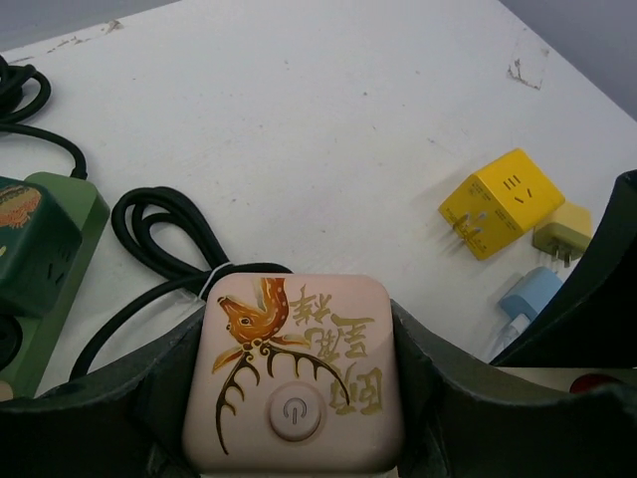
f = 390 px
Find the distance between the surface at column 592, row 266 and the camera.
156 mm
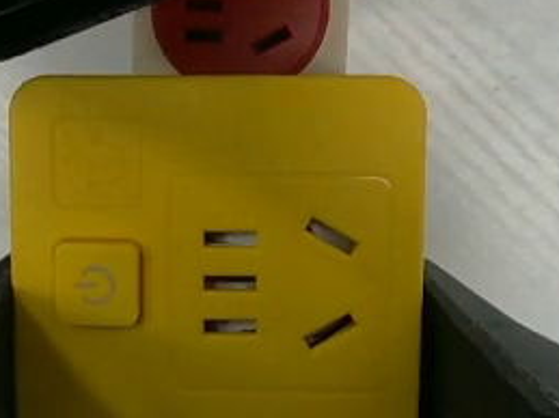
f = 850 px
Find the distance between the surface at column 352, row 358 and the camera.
121 mm
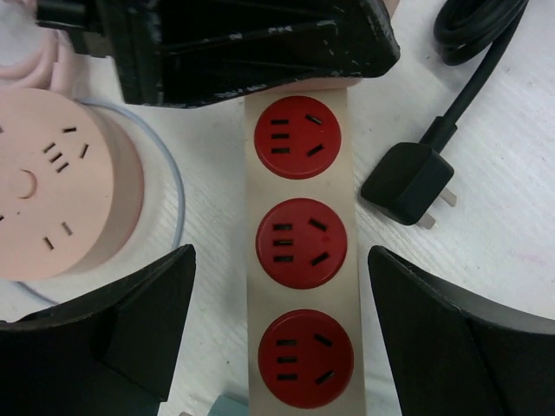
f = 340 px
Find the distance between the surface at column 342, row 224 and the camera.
131 mm
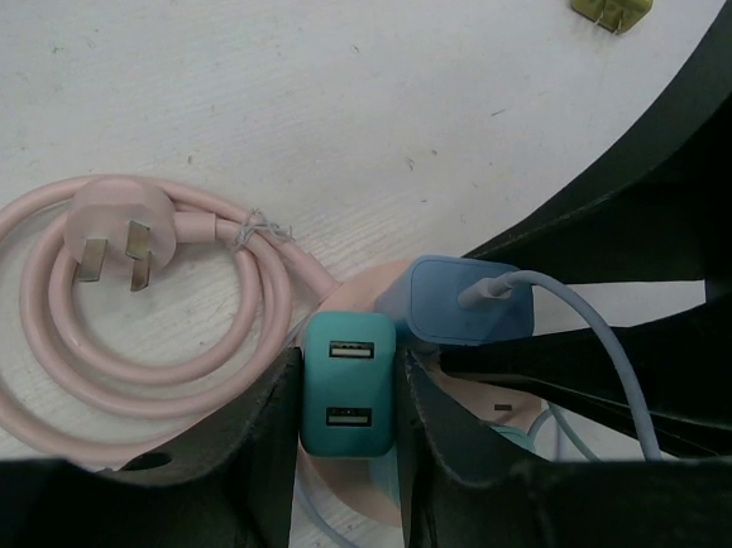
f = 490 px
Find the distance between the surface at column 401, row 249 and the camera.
230 mm
